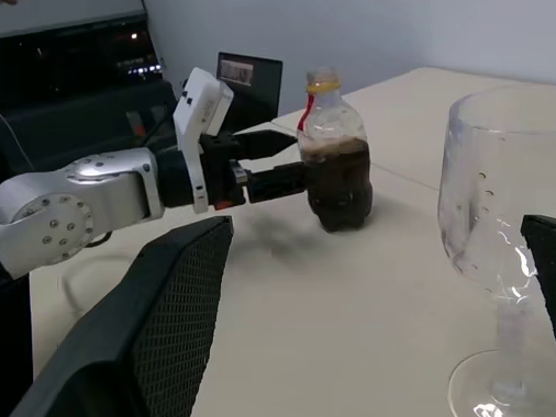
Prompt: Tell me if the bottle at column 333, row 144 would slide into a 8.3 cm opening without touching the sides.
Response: yes

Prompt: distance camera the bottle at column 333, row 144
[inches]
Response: 14.8 in

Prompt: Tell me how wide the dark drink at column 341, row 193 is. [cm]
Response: 5.7 cm

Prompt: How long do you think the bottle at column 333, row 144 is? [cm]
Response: 14.7 cm

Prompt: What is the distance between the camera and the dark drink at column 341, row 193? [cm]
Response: 39.6 cm

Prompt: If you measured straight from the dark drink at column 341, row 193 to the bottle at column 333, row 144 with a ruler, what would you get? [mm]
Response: 47 mm

